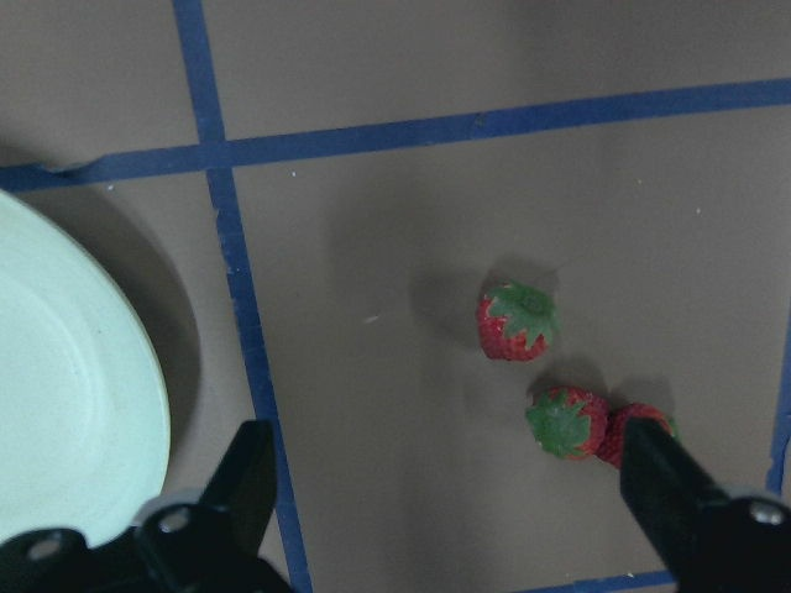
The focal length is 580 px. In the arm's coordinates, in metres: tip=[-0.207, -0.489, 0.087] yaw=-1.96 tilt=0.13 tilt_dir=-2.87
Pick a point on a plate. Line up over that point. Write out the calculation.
Plate: at (83, 398)
Going straight down, the gripper lands at: (420, 324)
Gap right in the image ~ -0.138 m
Gap up in the image ~ -0.023 m
Image right, in the arm's axes = (cos(yaw), sin(yaw)) = (cos(-1.96), sin(-1.96)) = (-0.379, -0.925)
Image up, in the arm's axes = (-sin(yaw), cos(yaw)) = (0.925, -0.379)
Move = gap right * image right + gap up * image up = -0.138 * (-0.379, -0.925) + (-0.023) * (0.925, -0.379) = (0.031, 0.136) m
New position = tip + move = (-0.207, -0.489) + (0.031, 0.136) = (-0.176, -0.353) m
Distance to move = sqrt(0.031**2 + 0.136**2) = 0.139 m
Lined up to begin with (within 0.02 m)? 0.139 >= 0.02, so no
